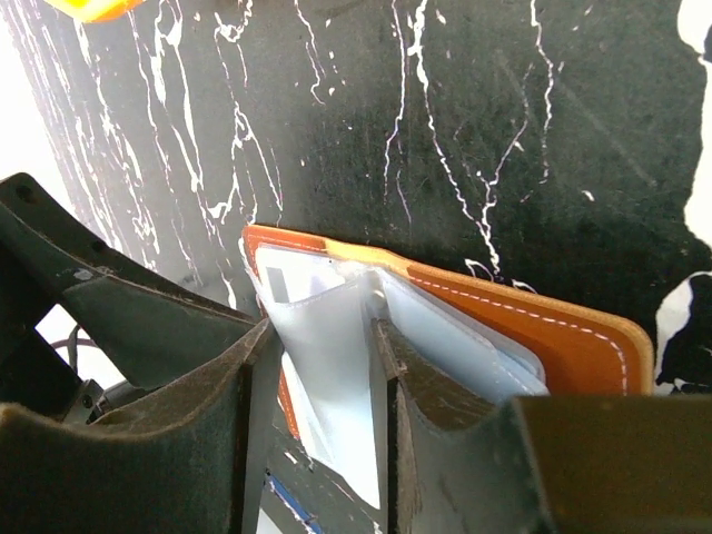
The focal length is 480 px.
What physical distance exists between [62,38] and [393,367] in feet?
1.112

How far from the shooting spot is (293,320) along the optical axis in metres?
0.143

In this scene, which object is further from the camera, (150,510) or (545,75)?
(545,75)

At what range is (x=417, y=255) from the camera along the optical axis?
0.131 m

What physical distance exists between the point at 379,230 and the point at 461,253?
29 millimetres

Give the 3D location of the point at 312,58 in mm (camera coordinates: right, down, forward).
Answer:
(-12, -58, 134)

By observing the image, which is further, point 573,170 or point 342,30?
point 342,30

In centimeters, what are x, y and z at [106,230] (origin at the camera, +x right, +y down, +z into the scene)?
(-22.8, -3.3, 43.4)

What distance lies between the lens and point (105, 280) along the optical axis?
0.178 meters

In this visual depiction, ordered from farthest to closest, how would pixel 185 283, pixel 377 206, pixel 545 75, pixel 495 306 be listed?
1. pixel 185 283
2. pixel 377 206
3. pixel 495 306
4. pixel 545 75

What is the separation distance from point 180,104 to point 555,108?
0.171m

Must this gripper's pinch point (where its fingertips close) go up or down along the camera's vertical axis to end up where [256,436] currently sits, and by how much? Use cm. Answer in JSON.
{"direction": "down", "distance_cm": 2.2}

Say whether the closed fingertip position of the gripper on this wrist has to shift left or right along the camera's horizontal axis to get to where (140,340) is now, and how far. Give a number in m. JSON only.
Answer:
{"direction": "left", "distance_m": 0.077}

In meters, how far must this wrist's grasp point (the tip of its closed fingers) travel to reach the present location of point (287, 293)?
0.045

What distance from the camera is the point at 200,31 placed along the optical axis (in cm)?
17.4

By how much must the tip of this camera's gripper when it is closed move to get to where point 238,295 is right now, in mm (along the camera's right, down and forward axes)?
(-49, -5, 93)

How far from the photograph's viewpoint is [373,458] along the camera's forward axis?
16.6 cm

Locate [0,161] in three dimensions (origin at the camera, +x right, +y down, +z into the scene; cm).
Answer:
(-37.3, -11.0, 49.5)

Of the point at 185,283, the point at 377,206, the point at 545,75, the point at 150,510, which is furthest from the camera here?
the point at 185,283

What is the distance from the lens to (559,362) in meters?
0.105

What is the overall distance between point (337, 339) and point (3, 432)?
0.378 feet

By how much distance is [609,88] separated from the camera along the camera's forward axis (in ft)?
0.264

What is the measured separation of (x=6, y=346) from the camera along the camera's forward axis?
0.165 meters

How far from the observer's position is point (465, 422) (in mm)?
69

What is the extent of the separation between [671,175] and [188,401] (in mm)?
88

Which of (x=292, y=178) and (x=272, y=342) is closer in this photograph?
(x=272, y=342)
